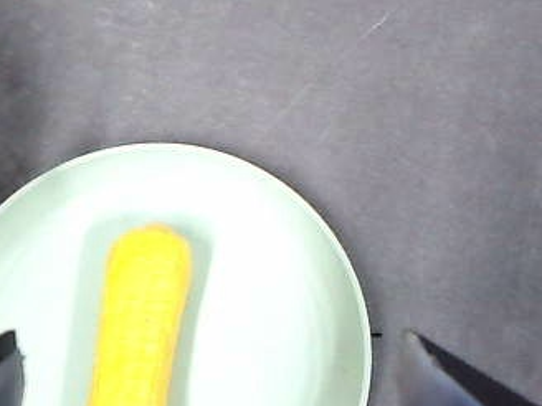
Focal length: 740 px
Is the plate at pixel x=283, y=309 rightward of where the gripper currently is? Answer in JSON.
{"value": true}
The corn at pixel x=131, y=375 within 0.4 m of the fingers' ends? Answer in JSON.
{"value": true}
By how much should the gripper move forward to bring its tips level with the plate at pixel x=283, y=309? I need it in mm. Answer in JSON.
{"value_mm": 205}
